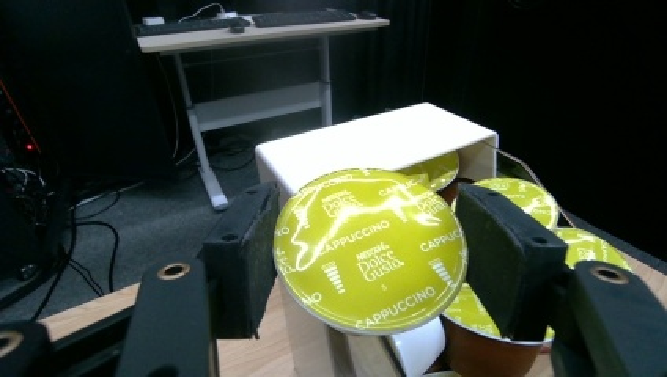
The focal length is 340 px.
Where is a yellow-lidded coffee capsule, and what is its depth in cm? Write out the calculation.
Position in the image: (372, 250)
Opposite edges: (274, 251), (466, 251)
Apparent size = 466 - 274 = 192 px
True size: about 5.0 cm
Distance from the camera = focal length * true size / apparent size = 340 * 5.0 / 192 = 8.9 cm
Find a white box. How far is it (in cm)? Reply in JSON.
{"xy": [390, 140], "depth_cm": 20.7}
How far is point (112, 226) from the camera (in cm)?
148.9
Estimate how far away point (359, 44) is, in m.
2.145
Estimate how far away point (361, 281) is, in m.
0.083
